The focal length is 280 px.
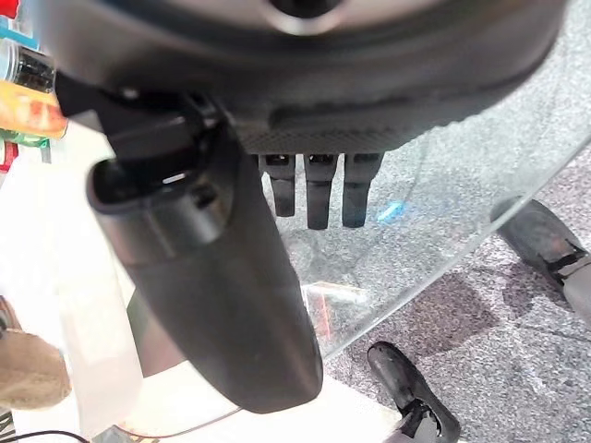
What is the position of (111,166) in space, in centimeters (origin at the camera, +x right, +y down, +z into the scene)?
(-4.0, -1.4, 6.1)

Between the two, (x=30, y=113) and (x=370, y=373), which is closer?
(x=30, y=113)

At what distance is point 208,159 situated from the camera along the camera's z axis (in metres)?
0.062

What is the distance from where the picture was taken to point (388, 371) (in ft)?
1.888

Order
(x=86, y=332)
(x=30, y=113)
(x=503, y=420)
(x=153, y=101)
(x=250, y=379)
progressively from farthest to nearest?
(x=503, y=420) → (x=30, y=113) → (x=86, y=332) → (x=250, y=379) → (x=153, y=101)

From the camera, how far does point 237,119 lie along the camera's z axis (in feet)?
0.204

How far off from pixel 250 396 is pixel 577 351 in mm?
651

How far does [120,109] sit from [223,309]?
0.169 feet

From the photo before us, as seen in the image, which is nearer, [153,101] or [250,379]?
[153,101]

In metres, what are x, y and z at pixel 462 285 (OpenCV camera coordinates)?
(0.334, 0.111, 0.558)

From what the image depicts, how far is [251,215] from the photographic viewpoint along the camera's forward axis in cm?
7.2

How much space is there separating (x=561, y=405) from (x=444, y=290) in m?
0.269

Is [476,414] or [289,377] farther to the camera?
[476,414]

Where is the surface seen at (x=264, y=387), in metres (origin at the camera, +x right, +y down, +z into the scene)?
(-0.010, 0.052, 0.093)

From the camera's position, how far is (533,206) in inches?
20.21

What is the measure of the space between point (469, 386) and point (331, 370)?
29.2 centimetres

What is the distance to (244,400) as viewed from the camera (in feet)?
0.308

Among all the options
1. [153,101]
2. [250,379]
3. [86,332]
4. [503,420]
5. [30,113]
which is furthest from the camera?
[503,420]

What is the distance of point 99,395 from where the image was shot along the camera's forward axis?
301mm

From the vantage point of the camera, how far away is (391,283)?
24.43 inches

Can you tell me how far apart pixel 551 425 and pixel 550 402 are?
0.042m

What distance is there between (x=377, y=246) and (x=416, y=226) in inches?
3.69

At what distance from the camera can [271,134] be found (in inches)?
2.71
